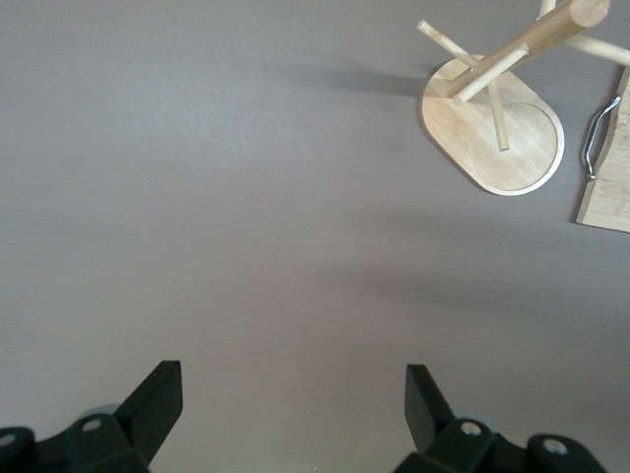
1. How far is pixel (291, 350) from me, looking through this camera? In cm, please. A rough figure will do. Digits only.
62
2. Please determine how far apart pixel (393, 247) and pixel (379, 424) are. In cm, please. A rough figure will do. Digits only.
30
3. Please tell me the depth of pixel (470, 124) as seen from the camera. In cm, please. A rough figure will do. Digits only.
53
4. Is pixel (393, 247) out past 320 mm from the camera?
yes
